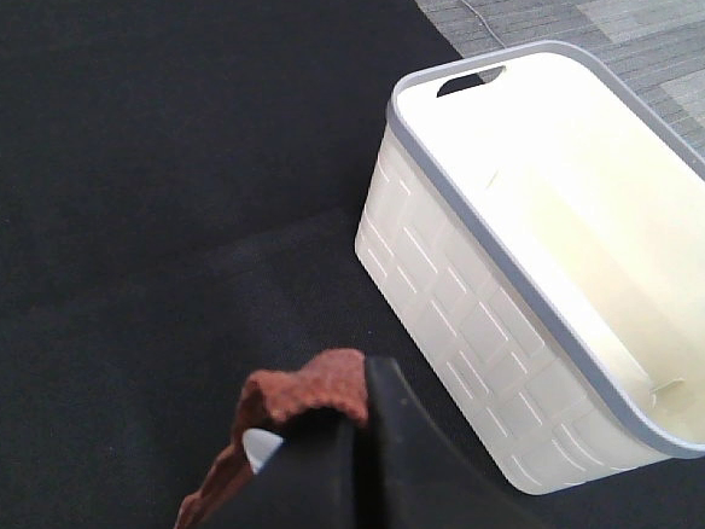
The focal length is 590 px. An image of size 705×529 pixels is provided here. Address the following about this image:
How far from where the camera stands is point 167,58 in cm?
75.2

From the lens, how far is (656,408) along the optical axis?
61.3 cm

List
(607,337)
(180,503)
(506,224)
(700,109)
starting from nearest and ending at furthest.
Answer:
(180,503), (607,337), (506,224), (700,109)

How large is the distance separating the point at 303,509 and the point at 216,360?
0.504 metres

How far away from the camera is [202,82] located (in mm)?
742

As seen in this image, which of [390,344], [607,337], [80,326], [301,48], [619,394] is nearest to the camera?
[619,394]

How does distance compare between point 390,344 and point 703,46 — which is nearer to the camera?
point 390,344

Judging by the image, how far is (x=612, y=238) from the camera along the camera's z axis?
2.103 ft

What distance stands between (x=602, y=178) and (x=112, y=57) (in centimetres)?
59.1

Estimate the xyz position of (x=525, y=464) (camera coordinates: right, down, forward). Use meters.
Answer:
(0.148, 0.171, 0.518)

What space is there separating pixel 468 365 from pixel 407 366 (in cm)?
7.8

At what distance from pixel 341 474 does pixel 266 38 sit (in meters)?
0.821

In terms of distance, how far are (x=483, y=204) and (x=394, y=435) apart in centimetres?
66.9

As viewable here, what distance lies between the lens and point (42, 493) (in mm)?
469

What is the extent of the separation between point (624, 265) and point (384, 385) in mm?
604

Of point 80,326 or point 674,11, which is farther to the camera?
point 674,11

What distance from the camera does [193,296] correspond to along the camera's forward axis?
0.584 metres

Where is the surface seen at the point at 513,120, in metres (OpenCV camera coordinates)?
(0.181, -0.163, 0.667)

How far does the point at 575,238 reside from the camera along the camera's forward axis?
67.9 cm

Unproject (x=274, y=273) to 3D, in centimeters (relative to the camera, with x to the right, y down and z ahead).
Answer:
(-8.1, 0.9, 61.9)

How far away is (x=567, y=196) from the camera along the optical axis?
2.209 feet

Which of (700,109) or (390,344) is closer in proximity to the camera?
(390,344)

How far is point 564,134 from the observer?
658 mm
